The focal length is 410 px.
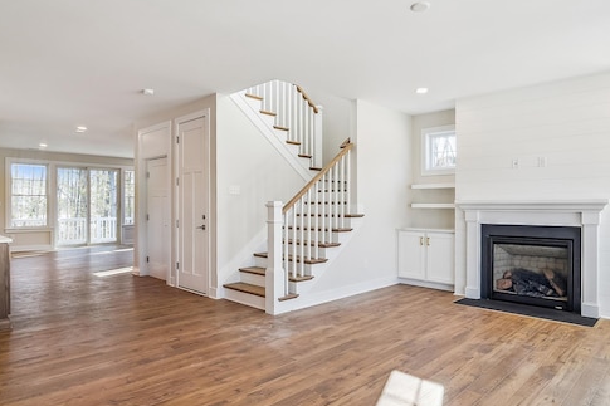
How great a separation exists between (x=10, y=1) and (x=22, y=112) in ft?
13.9

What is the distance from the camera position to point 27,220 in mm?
10942

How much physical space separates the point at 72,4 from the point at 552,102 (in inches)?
187

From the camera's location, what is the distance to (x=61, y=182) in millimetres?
11452

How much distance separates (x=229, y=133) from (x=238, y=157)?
33 cm

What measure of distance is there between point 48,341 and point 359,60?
384cm

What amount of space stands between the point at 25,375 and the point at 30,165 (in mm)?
9588

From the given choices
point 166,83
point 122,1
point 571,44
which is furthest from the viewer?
point 166,83

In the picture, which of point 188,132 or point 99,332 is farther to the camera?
point 188,132

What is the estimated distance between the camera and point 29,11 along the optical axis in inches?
121

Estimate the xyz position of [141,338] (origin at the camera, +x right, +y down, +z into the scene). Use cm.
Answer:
(-146, 122, 389)

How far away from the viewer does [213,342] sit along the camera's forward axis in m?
3.74

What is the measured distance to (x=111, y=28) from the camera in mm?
3328

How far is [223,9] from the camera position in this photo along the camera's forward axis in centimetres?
297

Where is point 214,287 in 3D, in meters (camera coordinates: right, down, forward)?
(-1.14, 1.06, 5.40)

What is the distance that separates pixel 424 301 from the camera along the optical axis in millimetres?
5083

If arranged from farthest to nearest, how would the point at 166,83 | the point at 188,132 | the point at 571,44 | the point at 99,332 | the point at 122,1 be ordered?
the point at 188,132
the point at 166,83
the point at 99,332
the point at 571,44
the point at 122,1

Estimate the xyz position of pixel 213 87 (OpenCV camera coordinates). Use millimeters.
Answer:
(-1091, -1390, 4977)

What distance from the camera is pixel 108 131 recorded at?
26.6ft

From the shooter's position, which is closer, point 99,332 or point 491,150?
point 99,332

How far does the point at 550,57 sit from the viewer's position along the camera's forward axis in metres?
3.76

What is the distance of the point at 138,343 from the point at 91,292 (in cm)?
264

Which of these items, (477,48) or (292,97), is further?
(292,97)
